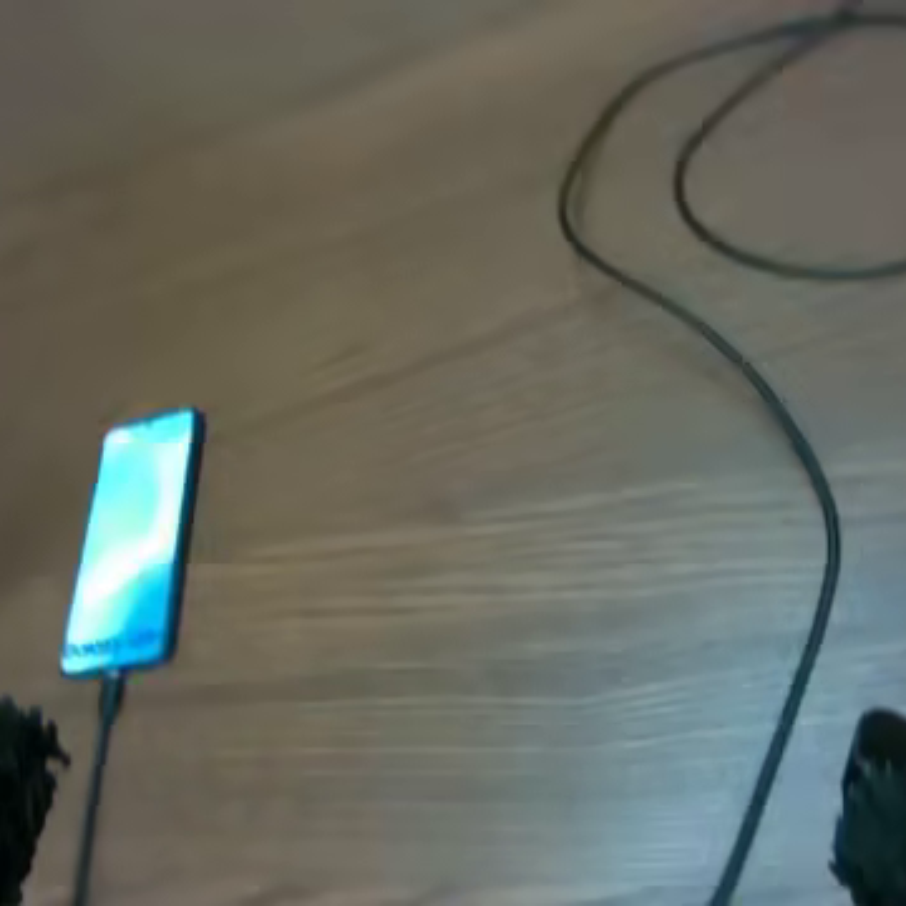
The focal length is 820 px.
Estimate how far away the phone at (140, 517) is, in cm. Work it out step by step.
Physical size ~ 15.9 cm
Edge pixels: (115, 670), (158, 415)
Size in pixels = sqrt((158 - 115)**2 + (670 - 415)**2) = 259 px
Distance = focal length * physical size / size in pixels = 820 * 15.9 / 259 = 50.3 cm
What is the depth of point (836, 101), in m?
0.43
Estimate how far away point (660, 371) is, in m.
0.40
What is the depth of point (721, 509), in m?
0.35
